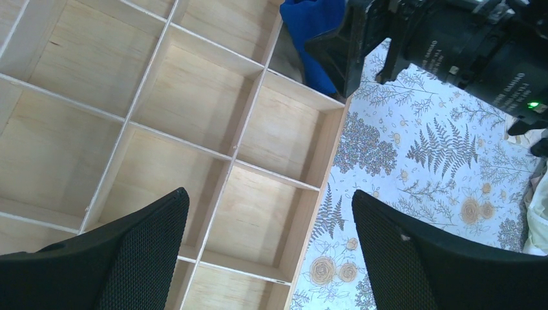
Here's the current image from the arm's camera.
To drag the black round motor housing at <484, 56> toward the middle of the image, which side of it do you hold, right or left? -> Left.
To come at the black round motor housing at <484, 56> from its side facing away from the gripper, should you approach it from its right or left, in the camera's view? -> Right.
